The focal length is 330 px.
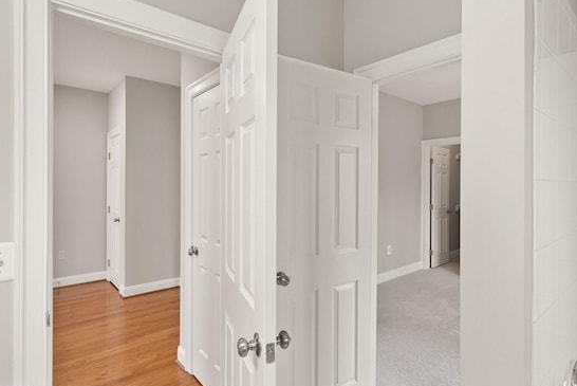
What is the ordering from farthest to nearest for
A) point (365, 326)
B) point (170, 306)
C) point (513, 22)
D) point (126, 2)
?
1. point (170, 306)
2. point (365, 326)
3. point (126, 2)
4. point (513, 22)

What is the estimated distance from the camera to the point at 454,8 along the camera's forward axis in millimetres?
1556

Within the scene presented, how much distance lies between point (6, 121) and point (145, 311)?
9.76 feet

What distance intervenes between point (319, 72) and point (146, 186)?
128 inches

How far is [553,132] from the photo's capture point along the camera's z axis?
2.95 ft

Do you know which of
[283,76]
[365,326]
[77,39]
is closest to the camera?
[283,76]

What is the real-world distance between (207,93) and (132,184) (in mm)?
2439

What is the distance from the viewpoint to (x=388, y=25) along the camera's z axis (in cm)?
188

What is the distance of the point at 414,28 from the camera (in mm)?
1736

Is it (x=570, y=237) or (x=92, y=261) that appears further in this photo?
(x=92, y=261)

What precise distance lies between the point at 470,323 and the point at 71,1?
65.8 inches

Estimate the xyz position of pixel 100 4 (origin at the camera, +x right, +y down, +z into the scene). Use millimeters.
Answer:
(-717, -721, 1260)

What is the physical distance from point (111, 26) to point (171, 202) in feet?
11.0

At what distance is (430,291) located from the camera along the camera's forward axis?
419 cm

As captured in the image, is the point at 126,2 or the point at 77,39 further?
the point at 77,39

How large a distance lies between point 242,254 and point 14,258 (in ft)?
2.48

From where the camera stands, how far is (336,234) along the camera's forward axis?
1.83 metres

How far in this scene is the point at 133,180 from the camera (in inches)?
163

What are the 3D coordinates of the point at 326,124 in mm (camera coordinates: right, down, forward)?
(204, -372, 1759)

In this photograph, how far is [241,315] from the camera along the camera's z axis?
1.18 metres

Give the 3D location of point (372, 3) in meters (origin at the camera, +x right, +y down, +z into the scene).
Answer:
(0.52, -1.16, 1.98)

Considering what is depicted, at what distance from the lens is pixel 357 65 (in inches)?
81.3

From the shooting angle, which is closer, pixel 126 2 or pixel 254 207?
pixel 254 207
